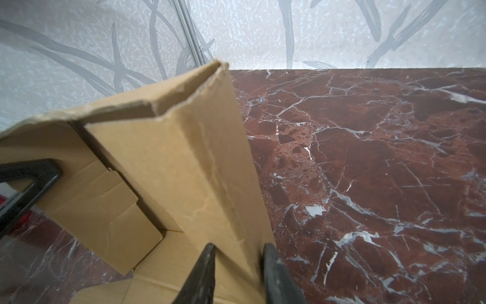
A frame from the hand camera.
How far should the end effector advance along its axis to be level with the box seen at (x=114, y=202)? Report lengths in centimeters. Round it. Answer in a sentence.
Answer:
Ignoring sideways offset, the box seen at (x=114, y=202) is ahead of the fingertips along the gripper's axis by 7 cm.
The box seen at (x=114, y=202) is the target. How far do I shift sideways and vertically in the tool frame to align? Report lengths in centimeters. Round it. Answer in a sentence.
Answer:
Aligning the claw with the box seen at (x=114, y=202) in the gripper's frame takes 12 cm left and 3 cm down.
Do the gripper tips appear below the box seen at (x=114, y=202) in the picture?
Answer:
Yes.
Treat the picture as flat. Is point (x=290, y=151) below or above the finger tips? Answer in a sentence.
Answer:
In the picture, point (x=290, y=151) is above the finger tips.
